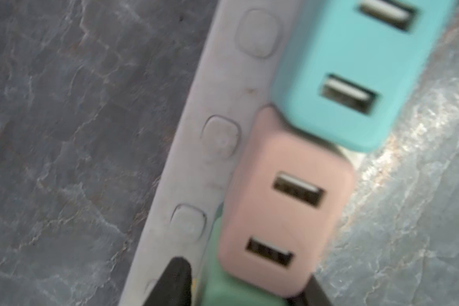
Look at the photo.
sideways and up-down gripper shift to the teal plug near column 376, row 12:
2.9 cm right, 8.2 cm up
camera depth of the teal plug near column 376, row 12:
5.3 cm
